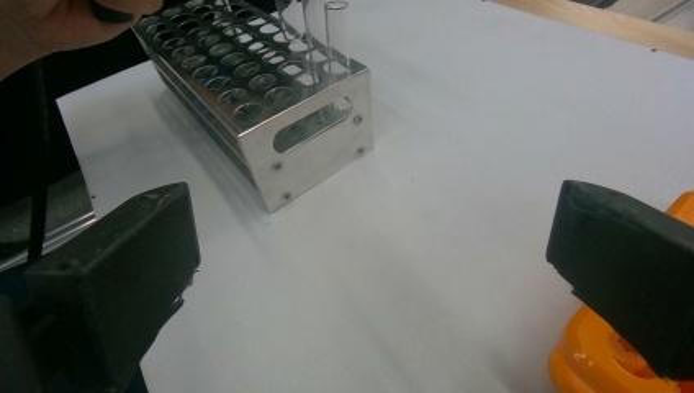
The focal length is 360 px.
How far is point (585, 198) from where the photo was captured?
0.07m

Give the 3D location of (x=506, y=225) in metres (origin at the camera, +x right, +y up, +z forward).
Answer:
(0.105, -0.019, 0.233)

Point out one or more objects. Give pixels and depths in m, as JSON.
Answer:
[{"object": "metal rack", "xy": [311, 136], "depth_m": 0.243}]

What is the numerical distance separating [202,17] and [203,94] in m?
0.14

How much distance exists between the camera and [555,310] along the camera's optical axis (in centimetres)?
19.4

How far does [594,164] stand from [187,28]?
0.36m

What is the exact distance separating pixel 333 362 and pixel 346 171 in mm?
144

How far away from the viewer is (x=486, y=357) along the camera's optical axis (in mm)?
183

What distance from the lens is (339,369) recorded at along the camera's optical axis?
0.618 feet

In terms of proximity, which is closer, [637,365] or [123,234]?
[123,234]

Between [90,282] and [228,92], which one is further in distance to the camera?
[228,92]

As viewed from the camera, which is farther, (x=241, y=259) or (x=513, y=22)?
(x=513, y=22)

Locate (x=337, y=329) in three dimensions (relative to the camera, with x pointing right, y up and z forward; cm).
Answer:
(-0.5, -7.6, 20.2)

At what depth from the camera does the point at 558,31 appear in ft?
1.25

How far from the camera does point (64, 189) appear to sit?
123.1cm

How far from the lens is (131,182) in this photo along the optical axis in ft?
1.00

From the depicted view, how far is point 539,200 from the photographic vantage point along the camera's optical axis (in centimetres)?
24.3

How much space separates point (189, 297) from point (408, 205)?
0.519 ft
